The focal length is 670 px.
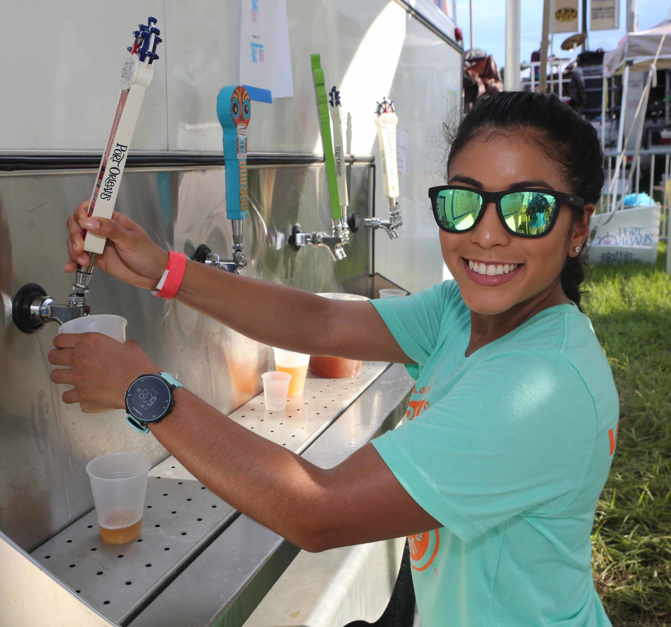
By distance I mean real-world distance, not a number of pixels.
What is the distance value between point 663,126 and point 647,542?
10.9 meters

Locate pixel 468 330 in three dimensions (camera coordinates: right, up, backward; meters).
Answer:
(0.24, -0.03, -1.20)

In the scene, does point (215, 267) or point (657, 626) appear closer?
point (215, 267)

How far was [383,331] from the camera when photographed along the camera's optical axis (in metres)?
1.38

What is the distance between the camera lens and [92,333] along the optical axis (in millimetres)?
925

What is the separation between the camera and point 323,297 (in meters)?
1.45

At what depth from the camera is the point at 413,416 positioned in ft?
4.08

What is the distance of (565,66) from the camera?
1292 centimetres

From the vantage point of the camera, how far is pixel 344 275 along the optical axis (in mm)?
2291

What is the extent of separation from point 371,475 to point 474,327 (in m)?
0.44

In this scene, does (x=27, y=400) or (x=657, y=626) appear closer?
(x=27, y=400)

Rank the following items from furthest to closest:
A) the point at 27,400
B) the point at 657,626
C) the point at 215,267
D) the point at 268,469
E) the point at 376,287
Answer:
the point at 376,287 → the point at 657,626 → the point at 215,267 → the point at 27,400 → the point at 268,469

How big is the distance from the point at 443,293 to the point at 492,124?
16.4 inches

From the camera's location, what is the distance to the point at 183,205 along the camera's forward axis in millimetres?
1409

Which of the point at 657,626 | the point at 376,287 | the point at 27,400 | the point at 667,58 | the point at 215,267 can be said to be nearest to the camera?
the point at 27,400

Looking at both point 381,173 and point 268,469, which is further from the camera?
point 381,173

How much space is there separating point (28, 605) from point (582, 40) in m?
10.9

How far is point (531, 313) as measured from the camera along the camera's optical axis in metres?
1.07

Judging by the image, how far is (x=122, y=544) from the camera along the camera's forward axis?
3.53ft

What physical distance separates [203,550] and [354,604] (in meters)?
0.42

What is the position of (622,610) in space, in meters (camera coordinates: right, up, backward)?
(0.92, -0.96, -2.16)

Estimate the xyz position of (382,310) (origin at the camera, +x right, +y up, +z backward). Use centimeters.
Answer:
(10, 1, -138)

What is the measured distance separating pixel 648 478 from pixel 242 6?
237cm
